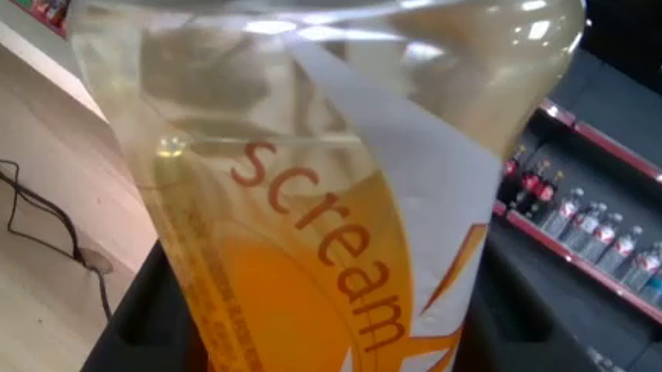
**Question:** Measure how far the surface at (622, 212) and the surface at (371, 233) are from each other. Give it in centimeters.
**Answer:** Around 224.9cm.

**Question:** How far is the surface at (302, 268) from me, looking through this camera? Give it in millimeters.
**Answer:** Around 70mm.

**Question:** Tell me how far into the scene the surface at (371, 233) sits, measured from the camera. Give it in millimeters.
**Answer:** 69mm from the camera.

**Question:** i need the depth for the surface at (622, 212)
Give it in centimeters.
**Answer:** The depth is 203.0cm.

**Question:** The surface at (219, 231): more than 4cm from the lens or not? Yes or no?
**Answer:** yes

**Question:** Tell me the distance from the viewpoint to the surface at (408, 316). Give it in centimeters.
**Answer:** It's about 7.5cm away.

